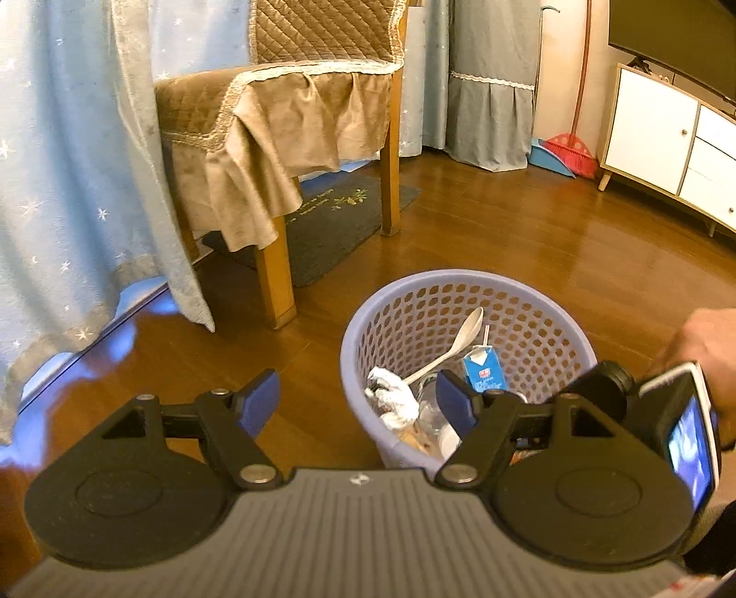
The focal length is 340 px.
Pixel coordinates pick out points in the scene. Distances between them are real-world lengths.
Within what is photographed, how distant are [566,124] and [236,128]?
152.4 cm

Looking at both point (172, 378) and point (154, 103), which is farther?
point (172, 378)

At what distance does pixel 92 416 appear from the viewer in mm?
426

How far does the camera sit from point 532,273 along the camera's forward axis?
2.307 feet

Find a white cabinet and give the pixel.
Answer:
(667, 134)

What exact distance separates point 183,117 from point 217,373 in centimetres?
39.2

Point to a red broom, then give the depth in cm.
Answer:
(568,152), 122.6 cm

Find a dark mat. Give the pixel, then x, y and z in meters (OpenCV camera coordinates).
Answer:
(322, 221), at (-0.093, -0.185, 0.879)

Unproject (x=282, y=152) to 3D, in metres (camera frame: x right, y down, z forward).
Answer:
(-0.097, -0.178, 0.406)

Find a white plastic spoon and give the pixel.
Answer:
(453, 347)

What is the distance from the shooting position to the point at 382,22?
0.503 metres

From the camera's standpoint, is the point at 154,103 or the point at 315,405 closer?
the point at 154,103

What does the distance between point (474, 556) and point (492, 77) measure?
137.9 cm

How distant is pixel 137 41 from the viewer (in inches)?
10.40

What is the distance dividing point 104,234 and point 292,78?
0.473 metres

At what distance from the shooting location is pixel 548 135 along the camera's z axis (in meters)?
1.294

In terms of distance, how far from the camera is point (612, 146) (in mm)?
1000

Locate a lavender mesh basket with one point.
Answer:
[540, 299]

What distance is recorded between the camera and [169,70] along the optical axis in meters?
0.542

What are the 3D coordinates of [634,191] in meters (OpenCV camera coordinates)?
(1.286, -0.472, 1.158)

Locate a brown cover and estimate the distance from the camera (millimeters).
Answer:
(295, 115), 386 millimeters

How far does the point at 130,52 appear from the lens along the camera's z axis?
0.262 m

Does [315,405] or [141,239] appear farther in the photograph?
[141,239]
